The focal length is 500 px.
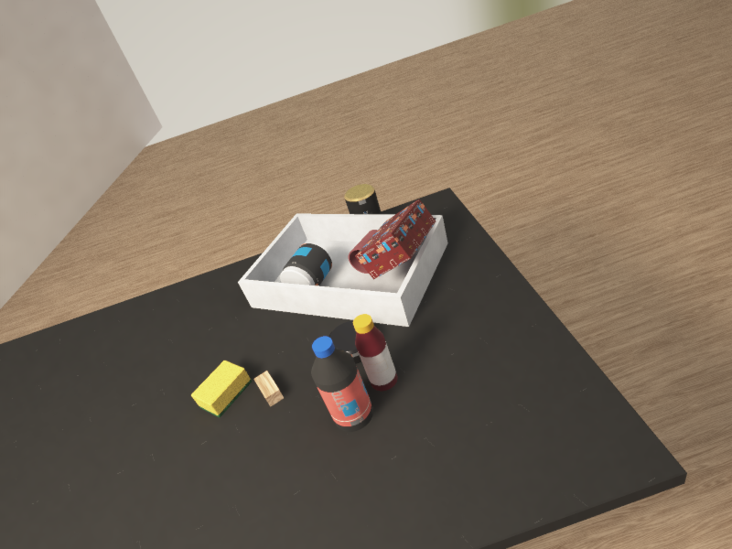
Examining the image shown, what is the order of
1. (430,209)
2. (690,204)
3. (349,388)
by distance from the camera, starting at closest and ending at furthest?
(349,388)
(430,209)
(690,204)

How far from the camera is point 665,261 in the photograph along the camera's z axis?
6.566 feet

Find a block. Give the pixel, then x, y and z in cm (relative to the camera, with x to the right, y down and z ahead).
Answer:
(268, 388), at (-17.1, 20.0, 87.3)

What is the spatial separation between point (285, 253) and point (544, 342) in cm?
63.3

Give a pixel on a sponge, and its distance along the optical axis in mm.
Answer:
[221,388], 881 mm

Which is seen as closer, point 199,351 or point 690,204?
point 199,351

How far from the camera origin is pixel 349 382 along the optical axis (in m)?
0.729

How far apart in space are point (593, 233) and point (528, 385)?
1704 mm

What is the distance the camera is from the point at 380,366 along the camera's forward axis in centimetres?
79.8

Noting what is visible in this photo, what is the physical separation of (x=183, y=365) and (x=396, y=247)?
1.640 ft

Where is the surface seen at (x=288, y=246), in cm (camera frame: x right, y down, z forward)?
(-18.7, -6.7, 120.1)

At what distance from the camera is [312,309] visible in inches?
40.29

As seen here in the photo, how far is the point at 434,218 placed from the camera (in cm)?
106.2

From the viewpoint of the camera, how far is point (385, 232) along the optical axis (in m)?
0.962

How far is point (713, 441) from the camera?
4.651 feet

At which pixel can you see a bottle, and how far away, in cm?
(374, 353), 77.9 cm

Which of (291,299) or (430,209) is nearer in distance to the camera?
(291,299)

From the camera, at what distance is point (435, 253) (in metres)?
1.042

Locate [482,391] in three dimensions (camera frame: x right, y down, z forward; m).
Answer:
(0.184, 0.184, 0.783)

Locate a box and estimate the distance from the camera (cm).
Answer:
(396,240), 91.6 cm

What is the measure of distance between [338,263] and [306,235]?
0.156m
